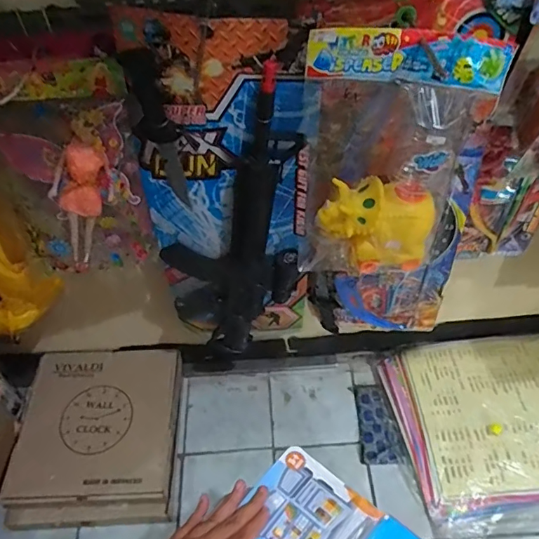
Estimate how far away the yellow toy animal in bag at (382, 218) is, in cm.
63.8
